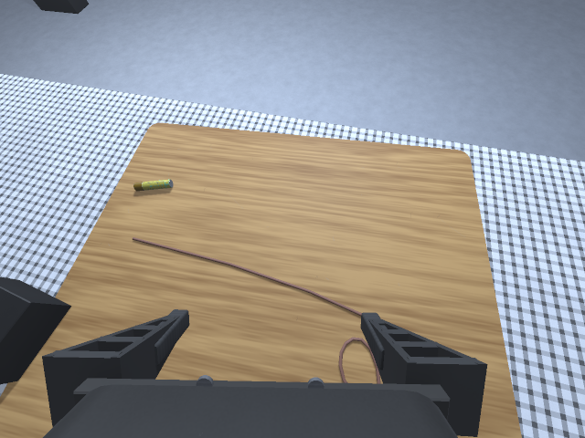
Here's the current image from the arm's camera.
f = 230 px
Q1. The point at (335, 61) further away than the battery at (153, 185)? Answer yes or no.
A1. yes

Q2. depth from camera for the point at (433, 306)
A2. approx. 224 millimeters

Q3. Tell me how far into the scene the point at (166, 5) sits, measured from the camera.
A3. approx. 1885 millimeters

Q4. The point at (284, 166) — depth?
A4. approx. 300 millimeters

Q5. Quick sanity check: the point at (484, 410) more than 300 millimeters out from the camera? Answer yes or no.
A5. no

